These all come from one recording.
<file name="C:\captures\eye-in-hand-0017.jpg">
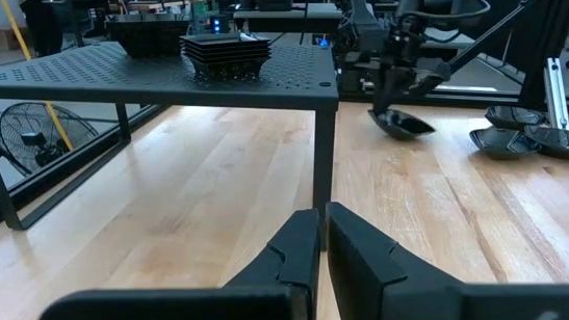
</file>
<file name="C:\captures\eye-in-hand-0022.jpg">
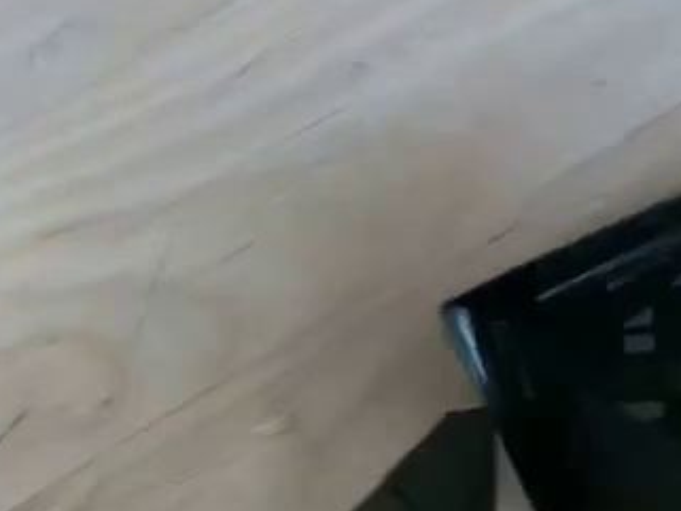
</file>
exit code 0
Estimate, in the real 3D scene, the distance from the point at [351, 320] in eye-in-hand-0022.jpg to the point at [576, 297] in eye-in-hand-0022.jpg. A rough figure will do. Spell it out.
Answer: Three centimetres
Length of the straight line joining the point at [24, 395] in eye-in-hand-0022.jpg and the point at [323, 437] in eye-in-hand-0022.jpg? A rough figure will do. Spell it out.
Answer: Four centimetres
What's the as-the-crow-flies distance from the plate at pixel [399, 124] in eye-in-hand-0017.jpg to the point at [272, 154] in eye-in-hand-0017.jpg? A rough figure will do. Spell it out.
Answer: Twenty-four centimetres
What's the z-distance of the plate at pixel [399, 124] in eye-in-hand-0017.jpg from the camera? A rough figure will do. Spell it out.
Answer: Fifty-nine centimetres
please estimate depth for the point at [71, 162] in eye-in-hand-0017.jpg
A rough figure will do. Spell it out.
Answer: Forty-seven centimetres
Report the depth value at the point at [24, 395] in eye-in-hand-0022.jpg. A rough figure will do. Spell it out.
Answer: Eleven centimetres
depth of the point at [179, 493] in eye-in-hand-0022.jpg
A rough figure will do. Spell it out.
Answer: Eleven centimetres
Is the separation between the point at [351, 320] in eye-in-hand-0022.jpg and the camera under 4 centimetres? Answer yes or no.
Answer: No
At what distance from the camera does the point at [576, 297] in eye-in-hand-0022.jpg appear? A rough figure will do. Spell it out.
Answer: Nine centimetres
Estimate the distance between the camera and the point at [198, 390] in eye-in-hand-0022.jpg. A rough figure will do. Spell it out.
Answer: Eleven centimetres
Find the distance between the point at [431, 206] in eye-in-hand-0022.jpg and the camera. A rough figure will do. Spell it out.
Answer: Ten centimetres
